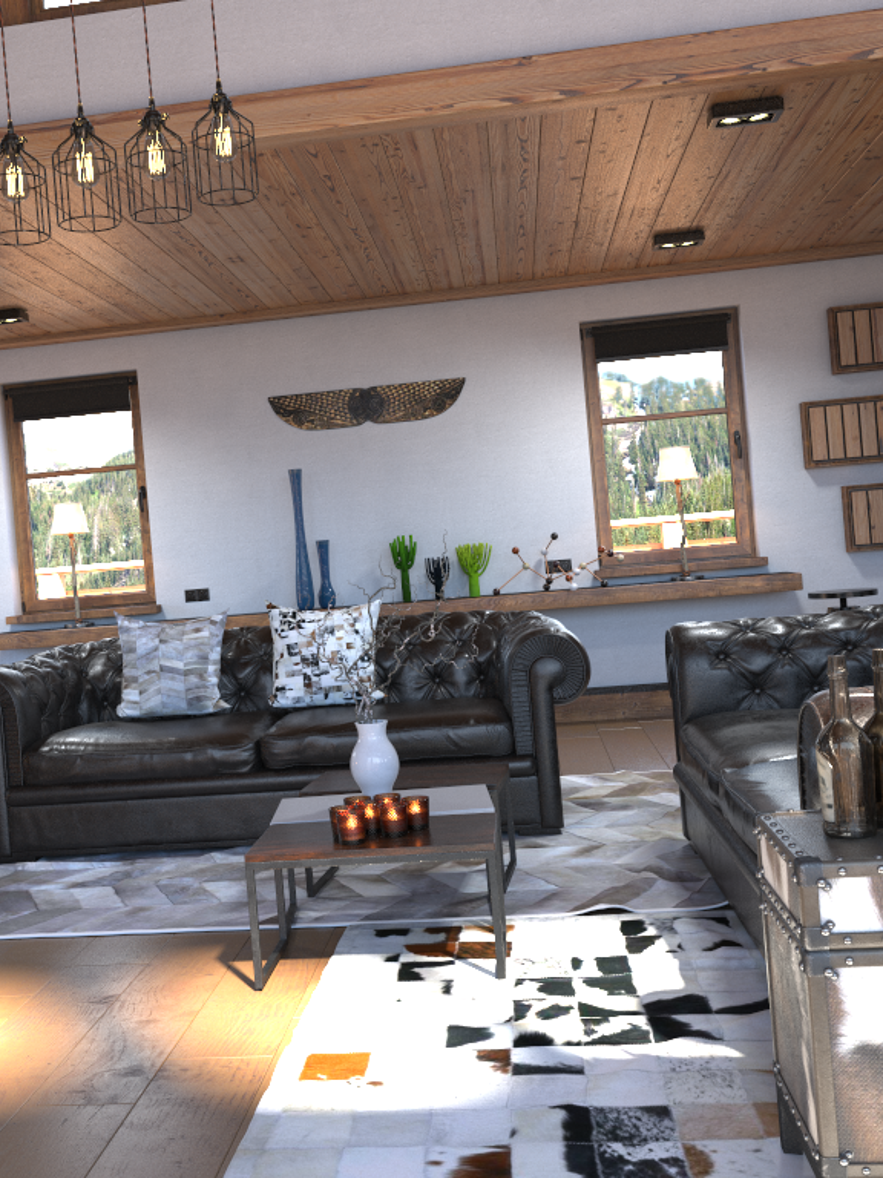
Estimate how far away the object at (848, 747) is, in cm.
215.5
